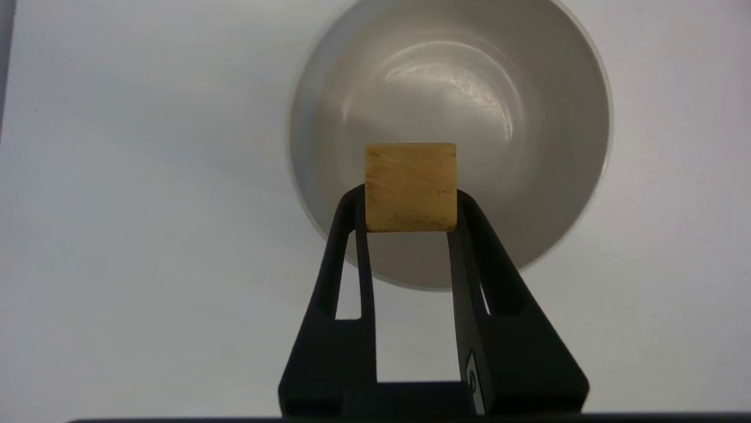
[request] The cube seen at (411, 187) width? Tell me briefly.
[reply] For the cube seen at (411, 187), the width is 3 centimetres.
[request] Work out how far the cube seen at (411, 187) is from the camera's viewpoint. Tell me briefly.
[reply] From the lens, the cube seen at (411, 187) is about 11 centimetres away.
